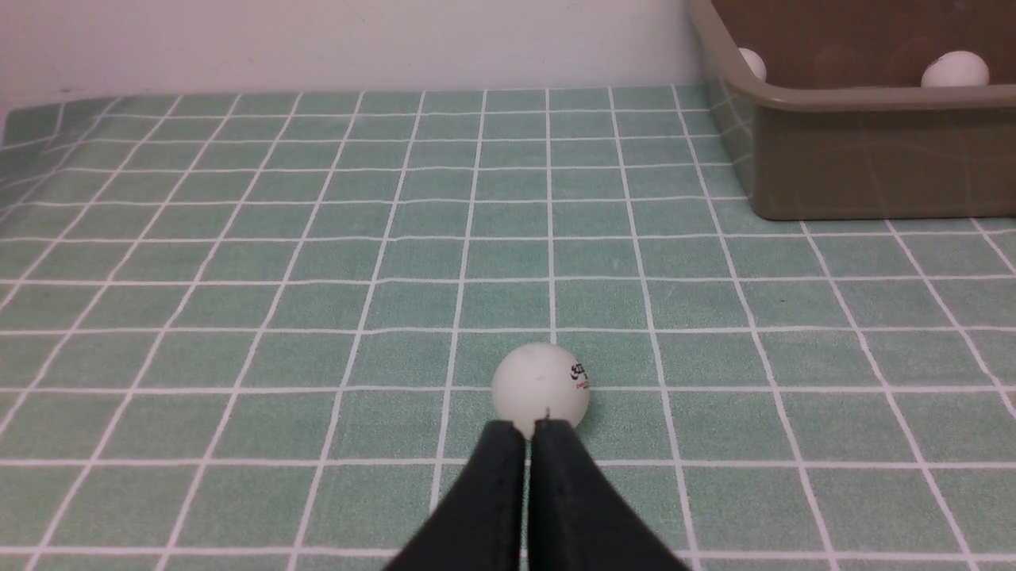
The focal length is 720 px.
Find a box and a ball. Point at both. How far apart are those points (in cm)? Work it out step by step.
Box: at (859, 145), depth ≈ 34.6 cm
Ball: at (541, 377), depth ≈ 26.9 cm
Gap in the image plane ≈ 18.7 cm
Depth gap = 34.6 − 26.9 = 7.7 cm
Distance = √(gap in the image plane² + depth gap²) = √(18.7² + 7.7²) = 20.2 cm
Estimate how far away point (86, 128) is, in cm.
50.4
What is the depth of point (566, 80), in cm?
53.8
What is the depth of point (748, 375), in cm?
30.7
